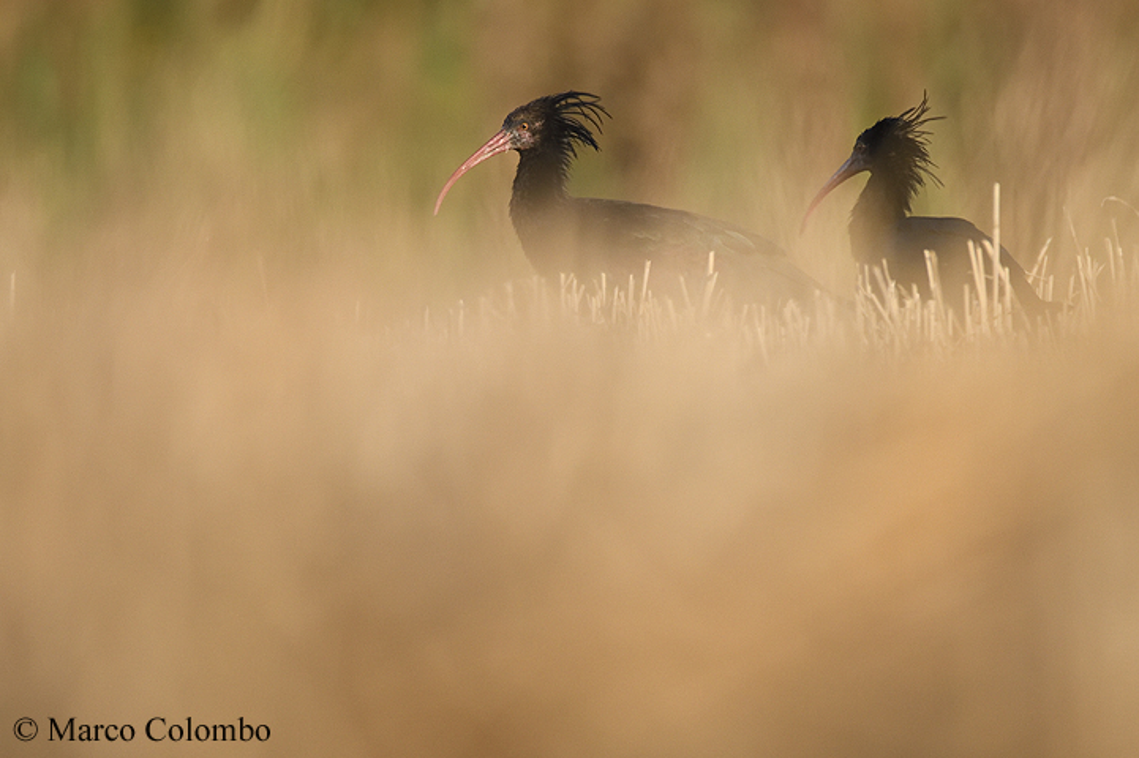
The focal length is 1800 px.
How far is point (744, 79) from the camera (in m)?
2.577
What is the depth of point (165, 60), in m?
2.430
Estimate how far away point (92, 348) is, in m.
1.476
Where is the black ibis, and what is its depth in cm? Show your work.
Location: (618, 221)
Edge pixels: (482, 146), (804, 300)
Size in pixels = √((804 - 482)² + (300 - 146)²) = 357 px
Physical size ≈ 48.0 cm
Depth = focal length × physical size / size in pixels = 1800 × 48.0 / 357 = 242.0 cm
